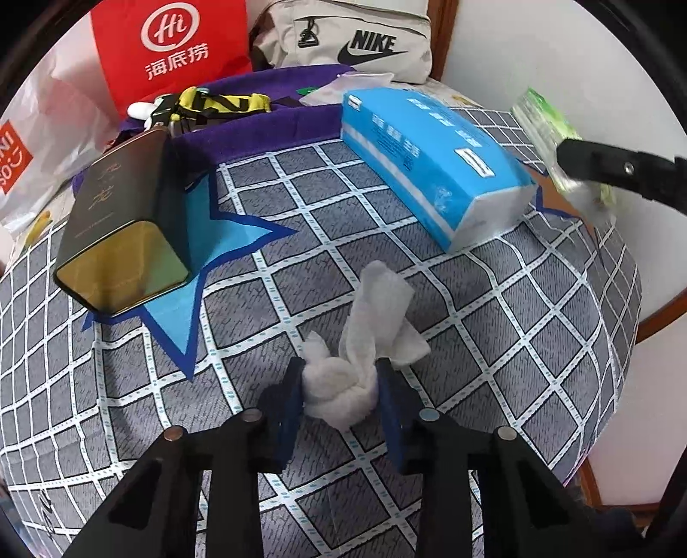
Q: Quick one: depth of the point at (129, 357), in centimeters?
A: 12 cm
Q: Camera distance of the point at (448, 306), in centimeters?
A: 15 cm
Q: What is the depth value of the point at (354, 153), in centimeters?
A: 22 cm
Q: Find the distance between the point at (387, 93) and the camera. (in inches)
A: 7 in
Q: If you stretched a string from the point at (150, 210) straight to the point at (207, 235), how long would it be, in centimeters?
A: 6 cm
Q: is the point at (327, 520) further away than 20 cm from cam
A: No
